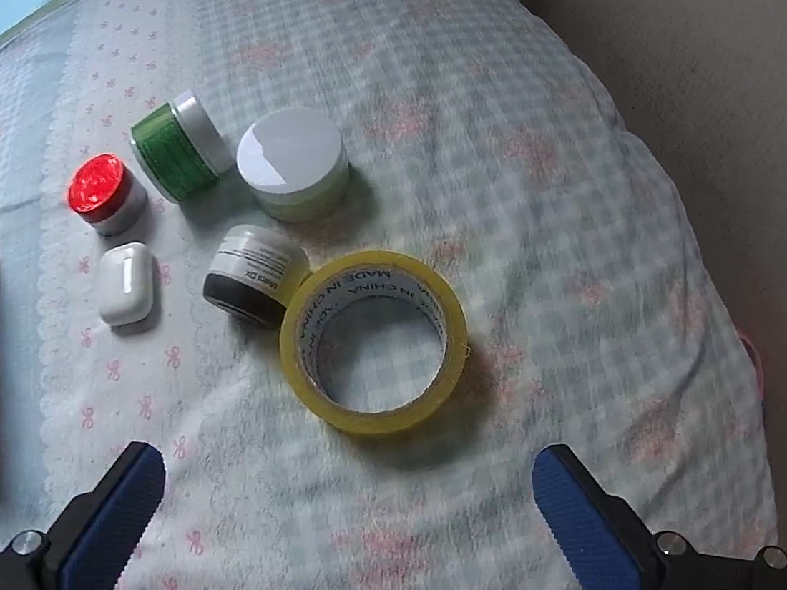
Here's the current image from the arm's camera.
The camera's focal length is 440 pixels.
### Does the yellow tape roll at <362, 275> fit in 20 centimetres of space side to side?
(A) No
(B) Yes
B

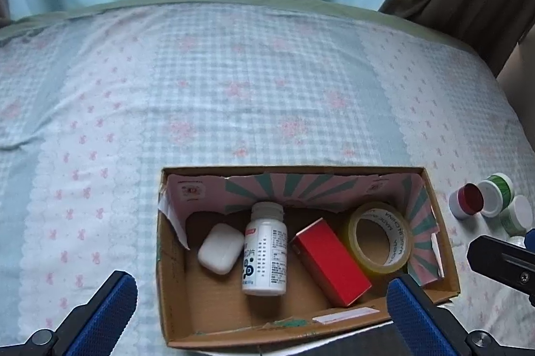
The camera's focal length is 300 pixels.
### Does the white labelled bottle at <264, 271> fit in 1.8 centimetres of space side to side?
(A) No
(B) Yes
A

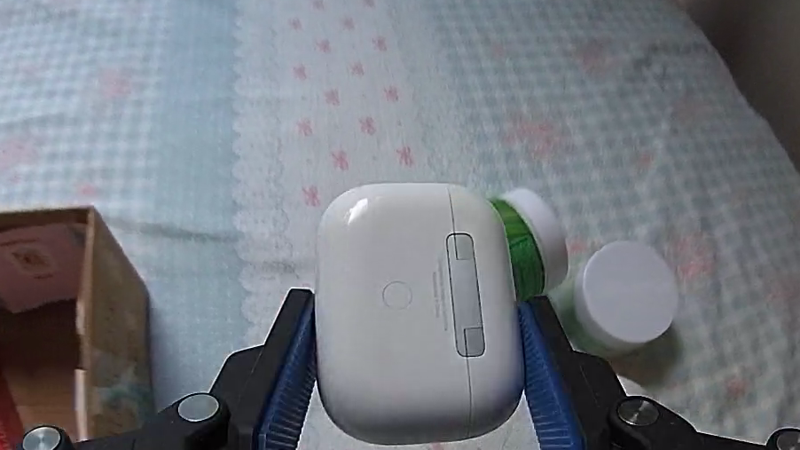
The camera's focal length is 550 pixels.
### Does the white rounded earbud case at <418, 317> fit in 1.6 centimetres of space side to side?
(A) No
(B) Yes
A

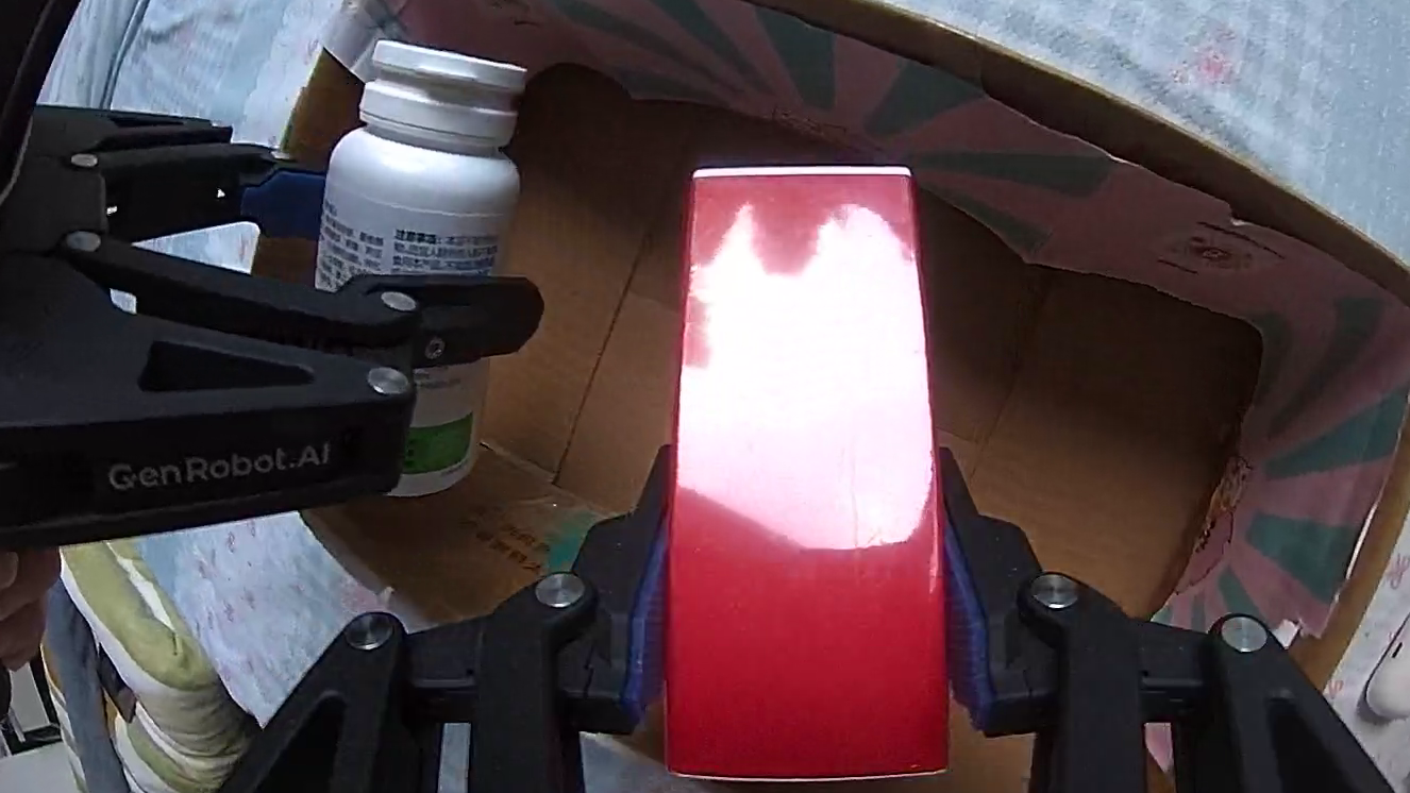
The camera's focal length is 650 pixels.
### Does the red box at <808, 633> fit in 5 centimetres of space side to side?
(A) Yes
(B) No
A

